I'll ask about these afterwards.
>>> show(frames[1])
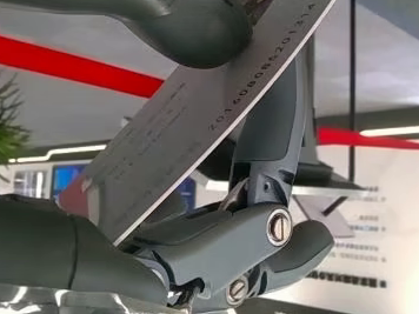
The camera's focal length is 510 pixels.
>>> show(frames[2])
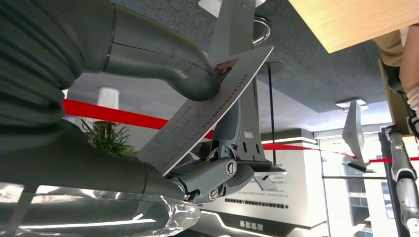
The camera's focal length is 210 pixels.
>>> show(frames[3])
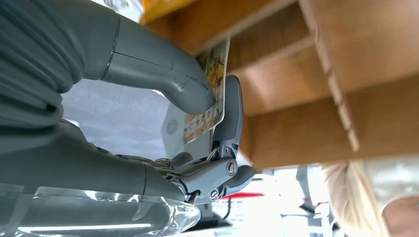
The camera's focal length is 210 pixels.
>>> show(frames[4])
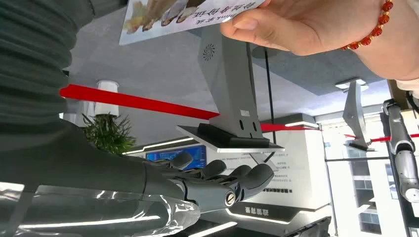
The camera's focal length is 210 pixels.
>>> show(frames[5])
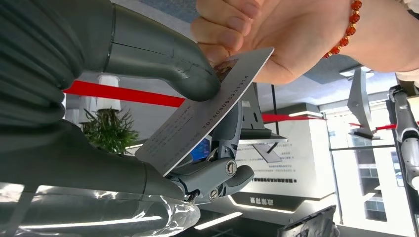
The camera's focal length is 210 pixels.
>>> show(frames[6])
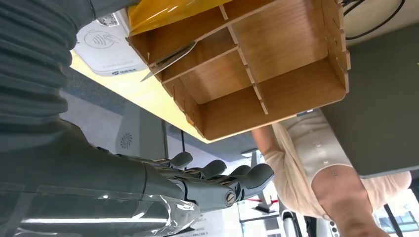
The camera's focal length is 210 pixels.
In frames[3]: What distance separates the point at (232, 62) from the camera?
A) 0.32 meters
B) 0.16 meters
B)
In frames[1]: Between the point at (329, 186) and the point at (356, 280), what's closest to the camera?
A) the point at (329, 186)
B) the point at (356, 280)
A)
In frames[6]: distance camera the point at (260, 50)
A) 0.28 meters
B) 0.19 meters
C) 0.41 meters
A)
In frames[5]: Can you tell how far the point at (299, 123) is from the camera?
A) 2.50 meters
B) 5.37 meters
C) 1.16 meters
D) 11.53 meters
B)
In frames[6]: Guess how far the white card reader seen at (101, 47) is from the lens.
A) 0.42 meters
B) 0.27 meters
B)
